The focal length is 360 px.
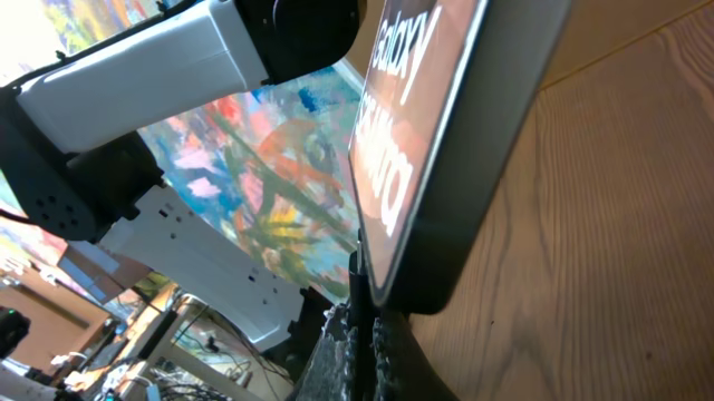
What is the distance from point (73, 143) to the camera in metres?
0.260

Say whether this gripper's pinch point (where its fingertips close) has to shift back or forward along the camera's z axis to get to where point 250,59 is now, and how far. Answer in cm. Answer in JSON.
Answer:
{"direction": "forward", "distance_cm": 11.9}

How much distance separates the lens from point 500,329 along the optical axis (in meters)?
0.397

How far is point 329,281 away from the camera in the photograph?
1394 mm

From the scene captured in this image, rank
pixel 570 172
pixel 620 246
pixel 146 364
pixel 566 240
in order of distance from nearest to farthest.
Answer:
pixel 620 246 → pixel 566 240 → pixel 570 172 → pixel 146 364

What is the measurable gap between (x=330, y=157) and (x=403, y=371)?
94.0 centimetres

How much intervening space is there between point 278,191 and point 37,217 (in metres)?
0.878

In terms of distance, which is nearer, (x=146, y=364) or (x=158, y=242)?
(x=158, y=242)

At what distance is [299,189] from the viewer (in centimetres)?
111.6

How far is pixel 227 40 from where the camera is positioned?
0.209m

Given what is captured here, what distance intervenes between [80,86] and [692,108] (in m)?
0.600

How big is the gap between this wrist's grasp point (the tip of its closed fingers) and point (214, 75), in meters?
0.191

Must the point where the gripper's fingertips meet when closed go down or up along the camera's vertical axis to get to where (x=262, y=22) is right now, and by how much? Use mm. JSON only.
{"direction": "up", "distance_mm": 133}

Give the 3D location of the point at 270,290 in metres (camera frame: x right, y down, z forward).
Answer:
(-0.086, 0.095, 0.374)

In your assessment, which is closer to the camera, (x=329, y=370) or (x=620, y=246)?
(x=329, y=370)

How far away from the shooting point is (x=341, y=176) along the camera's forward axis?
102.1 cm

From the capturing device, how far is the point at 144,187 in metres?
0.326

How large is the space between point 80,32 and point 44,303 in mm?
3249

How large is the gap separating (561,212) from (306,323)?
1.100 feet

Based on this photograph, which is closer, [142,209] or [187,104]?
[187,104]

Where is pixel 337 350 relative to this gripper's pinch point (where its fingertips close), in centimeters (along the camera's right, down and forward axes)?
(-0.3, -0.5, -2.4)

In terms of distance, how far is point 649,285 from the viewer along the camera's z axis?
32.1cm

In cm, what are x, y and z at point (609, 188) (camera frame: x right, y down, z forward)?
(29.9, -1.2, 42.0)

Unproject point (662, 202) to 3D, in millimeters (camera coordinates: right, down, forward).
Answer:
(314, 3, 365)

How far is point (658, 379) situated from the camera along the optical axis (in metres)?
0.273

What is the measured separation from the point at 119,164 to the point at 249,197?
0.925m

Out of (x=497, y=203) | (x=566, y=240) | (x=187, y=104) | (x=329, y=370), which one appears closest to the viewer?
(x=329, y=370)
